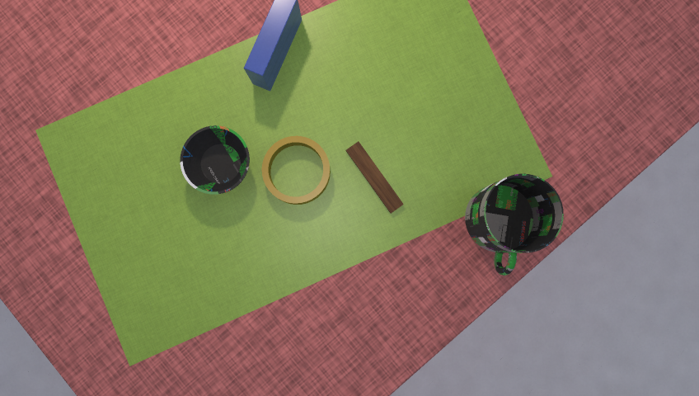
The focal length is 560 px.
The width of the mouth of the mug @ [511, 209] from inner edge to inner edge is 9.3 centimeters.
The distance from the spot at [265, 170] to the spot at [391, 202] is 18.1 centimeters.
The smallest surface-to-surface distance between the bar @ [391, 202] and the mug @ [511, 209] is 8.8 centimeters.
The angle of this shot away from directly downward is 5°.
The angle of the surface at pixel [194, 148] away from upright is 25°.
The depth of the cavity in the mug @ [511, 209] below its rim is 10.7 centimeters.
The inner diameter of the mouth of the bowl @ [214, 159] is 8.7 centimeters.
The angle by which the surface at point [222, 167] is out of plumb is 90°.
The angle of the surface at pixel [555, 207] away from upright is 0°.
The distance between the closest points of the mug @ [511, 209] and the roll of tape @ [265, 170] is 19.8 centimeters.
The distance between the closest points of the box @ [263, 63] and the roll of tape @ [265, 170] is 7.6 centimeters.
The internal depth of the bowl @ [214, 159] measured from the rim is 3.4 centimeters.
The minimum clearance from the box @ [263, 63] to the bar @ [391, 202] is 13.9 centimeters.
